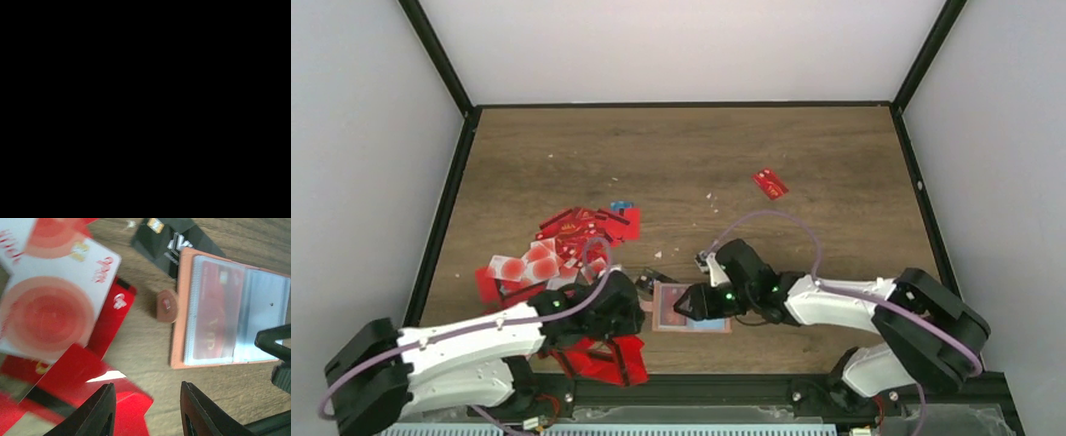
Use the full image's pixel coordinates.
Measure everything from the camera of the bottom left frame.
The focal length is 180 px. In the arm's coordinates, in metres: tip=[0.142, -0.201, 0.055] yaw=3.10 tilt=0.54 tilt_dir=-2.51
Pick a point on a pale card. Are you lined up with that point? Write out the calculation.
Pale card: at (50, 308)
Where the gripper would land: (121, 366)
Offset right in the picture ≈ -0.047 m
Offset up in the picture ≈ 0.045 m
Picture right, in the arm's axes = (cos(yaw), sin(yaw)) = (cos(3.10), sin(3.10)) = (-0.999, 0.042)
Picture up, in the arm's axes = (-sin(yaw), cos(yaw)) = (-0.042, -0.999)
Move = offset right × picture right + offset up × picture up = -0.047 × (-0.999, 0.042) + 0.045 × (-0.042, -0.999) = (0.045, -0.047) m
Goal = tip + move = (0.142, -0.201) + (0.045, -0.047) = (0.187, -0.248) m
Distance to move = √(0.045² + (-0.047)²) = 0.065 m
Lined up (within 0.02 m)? 0.065 ≥ 0.02, so no
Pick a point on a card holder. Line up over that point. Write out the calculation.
Card holder: at (227, 313)
Where the gripper would land: (121, 366)
Offset right in the picture ≈ 0.101 m
Offset up in the picture ≈ 0.039 m
Picture right, in the arm's axes = (cos(yaw), sin(yaw)) = (cos(3.10), sin(3.10)) = (-0.999, 0.042)
Picture up, in the arm's axes = (-sin(yaw), cos(yaw)) = (-0.042, -0.999)
Move = offset right × picture right + offset up × picture up = 0.101 × (-0.999, 0.042) + 0.039 × (-0.042, -0.999) = (-0.103, -0.035) m
Goal = tip + move = (0.142, -0.201) + (-0.103, -0.035) = (0.039, -0.236) m
Distance to move = √((-0.103)² + (-0.035)²) = 0.109 m
Already lined up (within 0.02 m)? 0.109 ≥ 0.02, so no
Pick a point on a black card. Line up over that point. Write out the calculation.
Black card: at (173, 240)
Where the gripper would land: (121, 366)
Offset right in the picture ≈ 0.046 m
Offset up in the picture ≈ 0.100 m
Picture right, in the arm's axes = (cos(yaw), sin(yaw)) = (cos(3.10), sin(3.10)) = (-0.999, 0.042)
Picture up, in the arm's axes = (-sin(yaw), cos(yaw)) = (-0.042, -0.999)
Move = offset right × picture right + offset up × picture up = 0.046 × (-0.999, 0.042) + 0.100 × (-0.042, -0.999) = (-0.050, -0.098) m
Goal = tip + move = (0.142, -0.201) + (-0.050, -0.098) = (0.092, -0.299) m
Distance to move = √((-0.050)² + (-0.098)²) = 0.110 m
Already lined up (within 0.02 m)? 0.110 ≥ 0.02, so no
